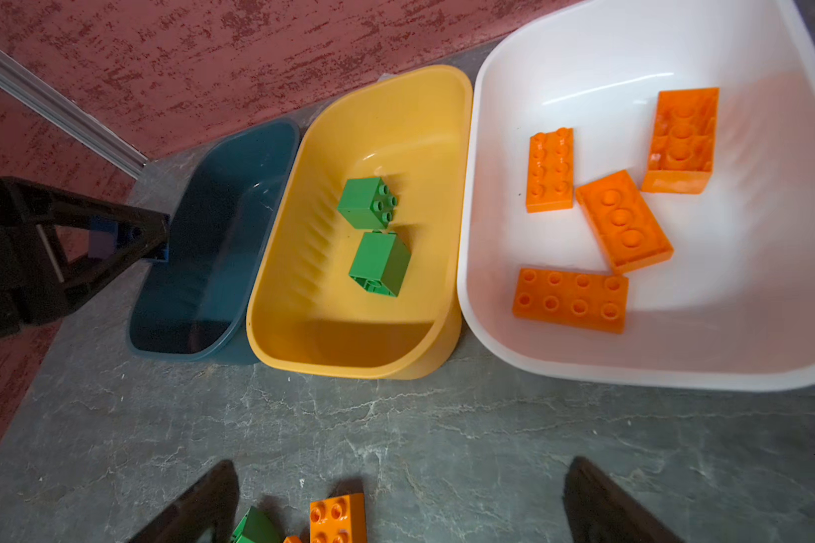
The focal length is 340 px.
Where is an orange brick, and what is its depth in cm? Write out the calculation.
Position in the image: (636, 245)
Opposite edges: (603, 178), (646, 266)
Apparent size = sqrt((646 - 603)^2 + (266 - 178)^2) = 98 px
Physical size ≈ 6.4 cm
Depth = focal length * physical size / apparent size = 340 * 6.4 / 98 = 22.2 cm
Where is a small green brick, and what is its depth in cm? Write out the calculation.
Position in the image: (367, 202)
Opposite edges: (338, 203), (397, 203)
Apparent size = 397 - 338 = 59 px
Physical size ≈ 5.3 cm
Depth = focal length * physical size / apparent size = 340 * 5.3 / 59 = 30.5 cm
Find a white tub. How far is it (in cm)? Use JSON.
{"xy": [755, 314], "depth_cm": 17.7}
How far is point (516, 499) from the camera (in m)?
0.195
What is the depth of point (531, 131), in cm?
28.6
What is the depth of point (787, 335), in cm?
15.4
